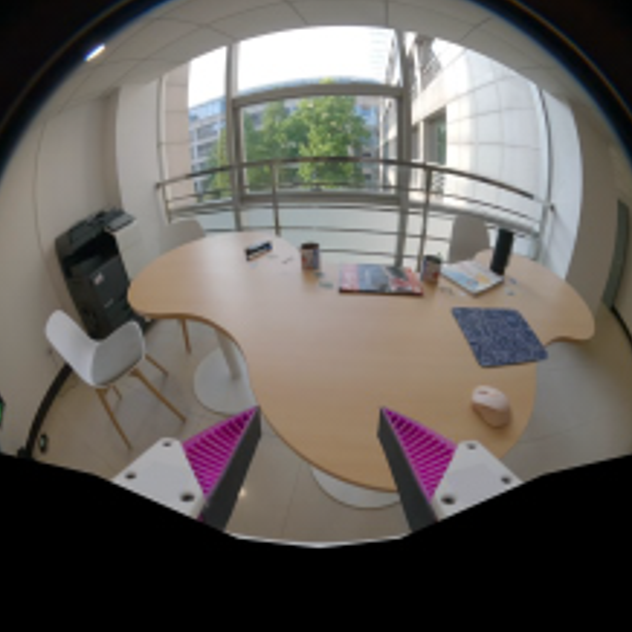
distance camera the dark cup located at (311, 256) 89.1cm
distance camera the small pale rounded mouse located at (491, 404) 39.3cm
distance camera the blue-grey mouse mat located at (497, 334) 58.4cm
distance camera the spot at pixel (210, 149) 203.7cm
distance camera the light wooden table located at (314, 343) 60.5cm
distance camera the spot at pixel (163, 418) 119.4cm
